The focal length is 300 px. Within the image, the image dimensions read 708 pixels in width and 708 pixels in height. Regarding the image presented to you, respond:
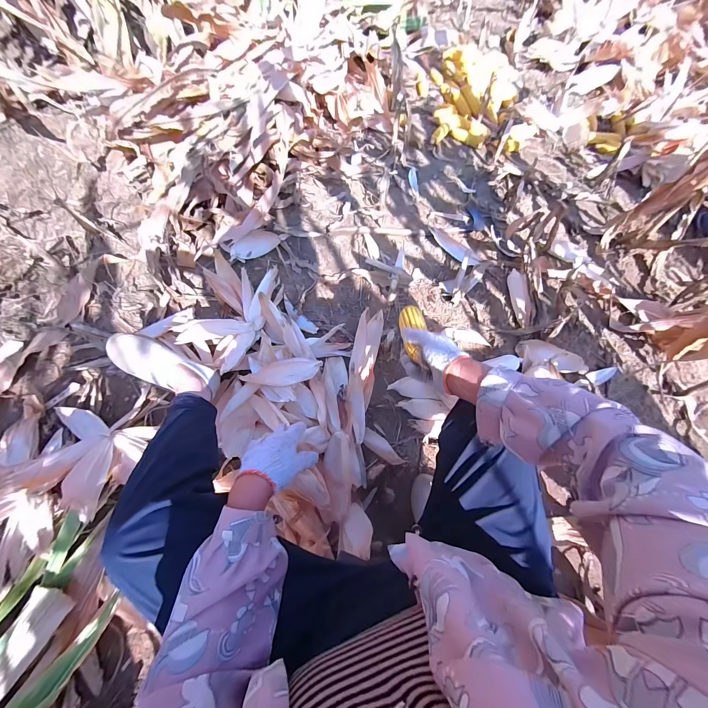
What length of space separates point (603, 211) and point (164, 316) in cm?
177.3

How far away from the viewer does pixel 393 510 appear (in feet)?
2.52

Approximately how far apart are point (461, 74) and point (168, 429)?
213.1 centimetres

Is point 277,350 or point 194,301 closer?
point 277,350

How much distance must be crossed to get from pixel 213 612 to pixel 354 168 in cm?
138.6

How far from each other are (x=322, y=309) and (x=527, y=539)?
78.0 centimetres

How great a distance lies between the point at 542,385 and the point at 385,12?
6.875 feet

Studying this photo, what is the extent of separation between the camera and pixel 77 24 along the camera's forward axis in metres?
1.34

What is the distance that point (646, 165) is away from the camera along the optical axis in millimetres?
1322

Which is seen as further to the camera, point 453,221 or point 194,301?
point 453,221

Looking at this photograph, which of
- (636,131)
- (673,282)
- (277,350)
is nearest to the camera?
(277,350)

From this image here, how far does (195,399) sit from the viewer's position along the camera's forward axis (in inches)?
25.53

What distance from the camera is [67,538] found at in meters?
0.61

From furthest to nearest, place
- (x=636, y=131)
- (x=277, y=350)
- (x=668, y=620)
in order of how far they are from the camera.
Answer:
(x=636, y=131), (x=277, y=350), (x=668, y=620)

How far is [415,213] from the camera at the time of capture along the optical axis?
1201 mm

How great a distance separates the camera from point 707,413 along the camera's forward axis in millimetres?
923

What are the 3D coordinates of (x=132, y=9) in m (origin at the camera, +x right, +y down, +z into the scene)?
(-1.065, -1.658, 1.451)

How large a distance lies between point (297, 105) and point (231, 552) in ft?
4.91

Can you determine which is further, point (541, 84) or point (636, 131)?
point (541, 84)

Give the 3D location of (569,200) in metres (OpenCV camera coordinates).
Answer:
(0.937, -0.667, 1.310)

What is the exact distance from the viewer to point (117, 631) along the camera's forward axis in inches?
25.19

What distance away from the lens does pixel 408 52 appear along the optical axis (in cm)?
168.1

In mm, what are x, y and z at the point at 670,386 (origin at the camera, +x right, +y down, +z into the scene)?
(997, 102, 950)
